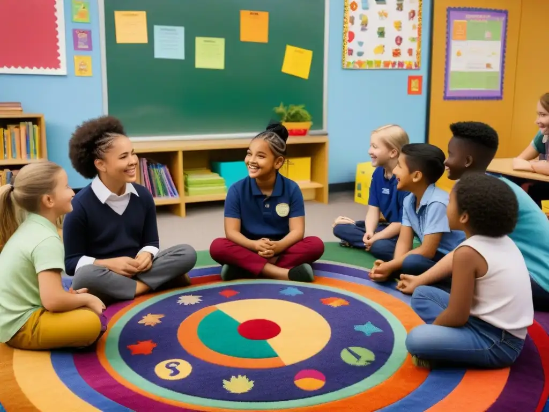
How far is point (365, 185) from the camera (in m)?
4.598
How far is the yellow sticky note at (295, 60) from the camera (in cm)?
460.9
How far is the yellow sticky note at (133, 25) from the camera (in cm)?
399.6
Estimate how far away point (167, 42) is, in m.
4.133
